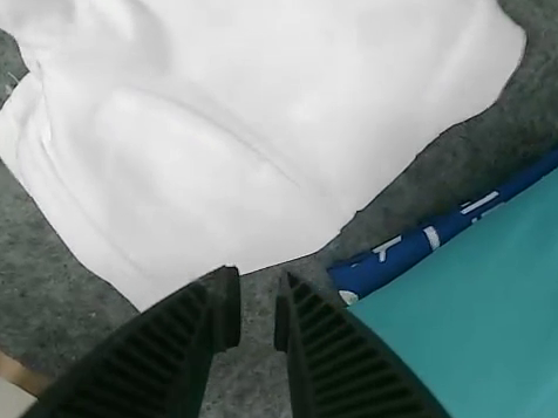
Tell me the distance from the viewpoint to the spot at x=54, y=302. Don't use digits.
Answer: twenty-five centimetres
Tell me the distance from the viewpoint to the spot at x=182, y=46. Don't use digits.
Answer: twenty-two centimetres
Tell me the distance from the viewpoint to the spot at x=389, y=191. Don't use digits.
Answer: twenty-six centimetres
